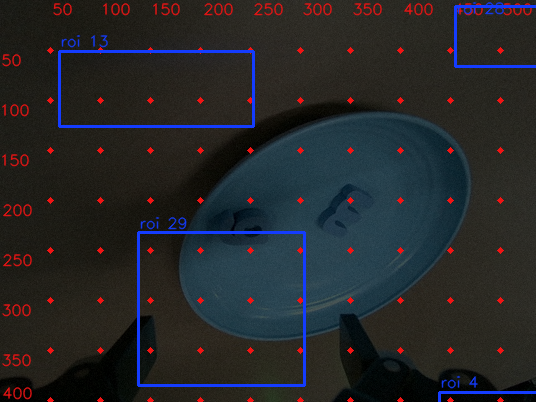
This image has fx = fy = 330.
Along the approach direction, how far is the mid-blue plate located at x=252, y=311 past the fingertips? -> 80 mm
